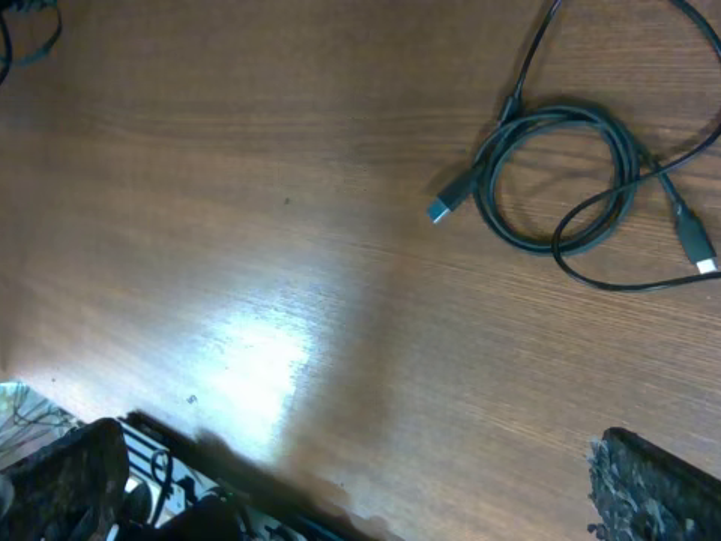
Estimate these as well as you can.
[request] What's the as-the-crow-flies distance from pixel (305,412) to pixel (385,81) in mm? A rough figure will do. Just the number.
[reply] 283
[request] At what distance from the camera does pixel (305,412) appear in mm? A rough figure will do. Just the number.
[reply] 434
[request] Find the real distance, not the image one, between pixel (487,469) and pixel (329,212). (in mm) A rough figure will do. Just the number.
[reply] 224
